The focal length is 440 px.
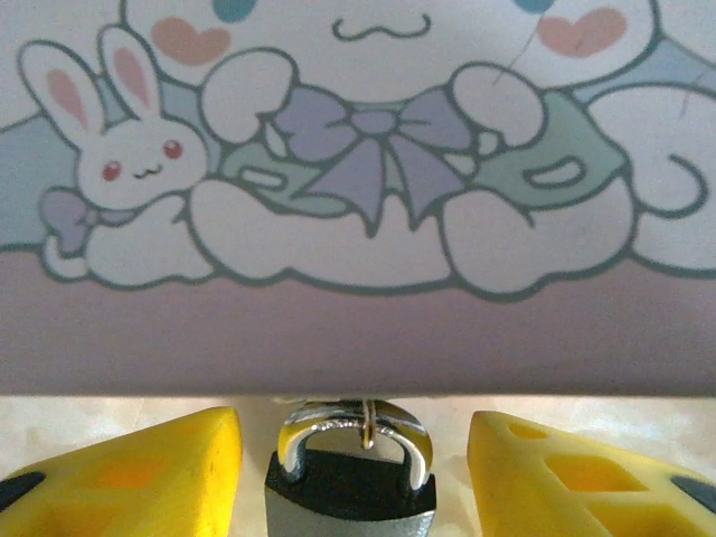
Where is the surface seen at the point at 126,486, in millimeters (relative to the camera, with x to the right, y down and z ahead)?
(-37, 36, 73)

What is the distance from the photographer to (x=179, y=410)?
0.11 m

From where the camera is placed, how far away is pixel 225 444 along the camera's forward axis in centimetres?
8.3

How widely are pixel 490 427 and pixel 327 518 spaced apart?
37 mm

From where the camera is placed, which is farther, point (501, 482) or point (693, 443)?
point (693, 443)

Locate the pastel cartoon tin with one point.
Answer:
(359, 168)

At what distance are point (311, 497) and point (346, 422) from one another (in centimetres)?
1.8

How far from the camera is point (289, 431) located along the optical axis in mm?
87

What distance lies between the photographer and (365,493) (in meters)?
0.09

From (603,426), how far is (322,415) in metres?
0.07

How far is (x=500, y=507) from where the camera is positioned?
76 millimetres

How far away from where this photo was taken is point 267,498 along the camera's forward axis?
0.296 feet

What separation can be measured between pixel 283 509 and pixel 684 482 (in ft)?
0.23

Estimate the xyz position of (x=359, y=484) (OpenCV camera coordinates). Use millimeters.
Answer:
(2, 44, 91)

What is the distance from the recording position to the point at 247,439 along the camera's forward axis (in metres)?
0.11

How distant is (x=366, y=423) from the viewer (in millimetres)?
85

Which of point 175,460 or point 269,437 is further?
point 269,437

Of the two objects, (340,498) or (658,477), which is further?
(340,498)
